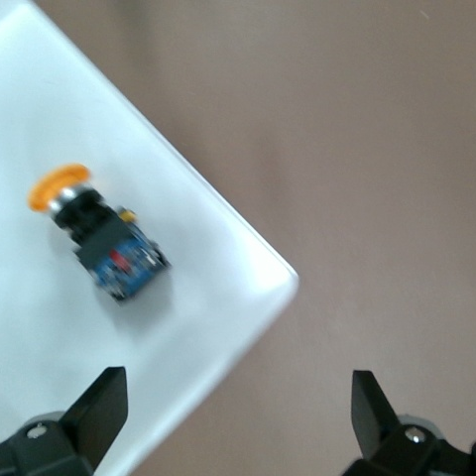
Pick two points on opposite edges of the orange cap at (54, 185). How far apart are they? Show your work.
Real size: about 3.9 cm
Opposite edges: (29, 204), (83, 165)
Size in pixels = sqrt((83 - 29)^2 + (204 - 165)^2) = 67 px
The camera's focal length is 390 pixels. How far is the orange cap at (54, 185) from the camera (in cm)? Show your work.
Distance from the camera = focal length * real size / size in pixels = 390 * 3.9 / 67 = 22.7 cm
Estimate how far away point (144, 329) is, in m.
0.243
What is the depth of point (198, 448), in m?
0.431
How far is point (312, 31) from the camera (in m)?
0.466
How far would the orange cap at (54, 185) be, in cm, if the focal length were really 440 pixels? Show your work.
Distance from the camera = focal length * real size / size in pixels = 440 * 3.9 / 67 = 25.6 cm
